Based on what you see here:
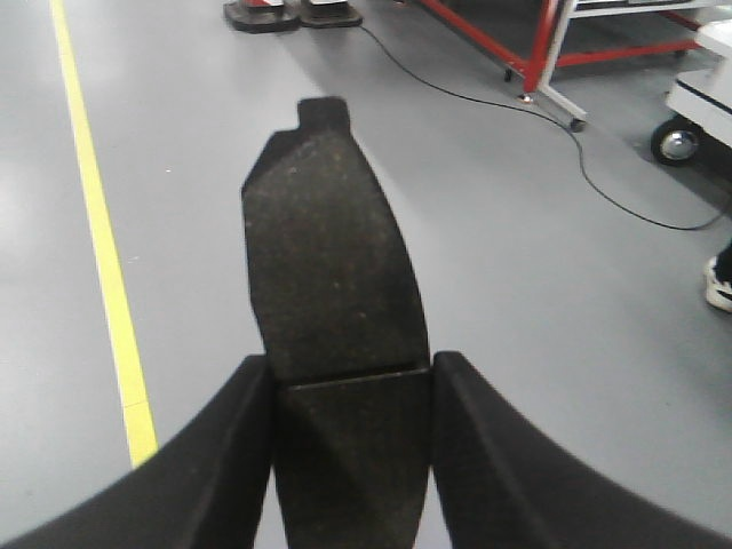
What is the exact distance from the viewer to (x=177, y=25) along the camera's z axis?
2939mm

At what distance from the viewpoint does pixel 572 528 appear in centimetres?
6.5

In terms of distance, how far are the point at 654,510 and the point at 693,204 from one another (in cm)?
238.3

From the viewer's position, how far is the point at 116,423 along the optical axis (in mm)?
1255

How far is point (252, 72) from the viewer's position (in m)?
2.609

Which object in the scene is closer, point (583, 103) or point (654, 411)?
point (654, 411)

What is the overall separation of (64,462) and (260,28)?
2.389 meters

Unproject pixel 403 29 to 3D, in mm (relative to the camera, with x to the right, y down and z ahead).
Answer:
(283, -1240, 3186)

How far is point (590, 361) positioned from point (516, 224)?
0.574 meters

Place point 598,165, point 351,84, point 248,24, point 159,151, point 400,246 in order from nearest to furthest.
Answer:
1. point 400,246
2. point 159,151
3. point 598,165
4. point 351,84
5. point 248,24

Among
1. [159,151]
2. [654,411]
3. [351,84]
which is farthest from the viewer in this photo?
[351,84]

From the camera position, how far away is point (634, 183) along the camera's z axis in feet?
7.147

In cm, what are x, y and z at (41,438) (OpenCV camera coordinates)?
(-66.6, 40.6, 121.9)

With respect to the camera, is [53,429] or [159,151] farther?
[159,151]

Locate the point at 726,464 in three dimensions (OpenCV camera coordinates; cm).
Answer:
(86.0, 49.6, 130.2)

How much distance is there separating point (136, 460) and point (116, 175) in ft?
3.566

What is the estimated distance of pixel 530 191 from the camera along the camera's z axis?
208.3 centimetres

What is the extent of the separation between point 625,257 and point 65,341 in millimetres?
1661

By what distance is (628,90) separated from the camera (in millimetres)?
2782

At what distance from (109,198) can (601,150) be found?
1899 millimetres

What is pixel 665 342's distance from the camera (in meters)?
1.577

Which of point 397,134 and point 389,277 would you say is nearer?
point 389,277

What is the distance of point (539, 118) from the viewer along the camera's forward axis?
251.2 centimetres
